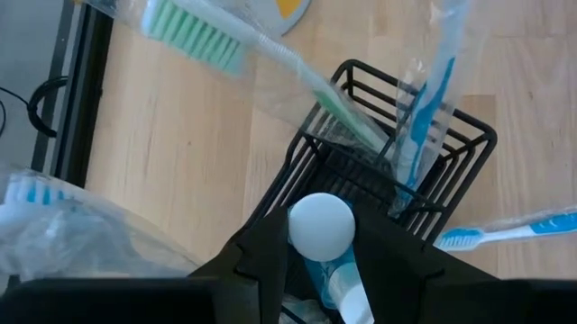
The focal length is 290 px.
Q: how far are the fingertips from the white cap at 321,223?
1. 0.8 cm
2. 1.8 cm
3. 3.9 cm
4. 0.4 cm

2. 1.8 cm

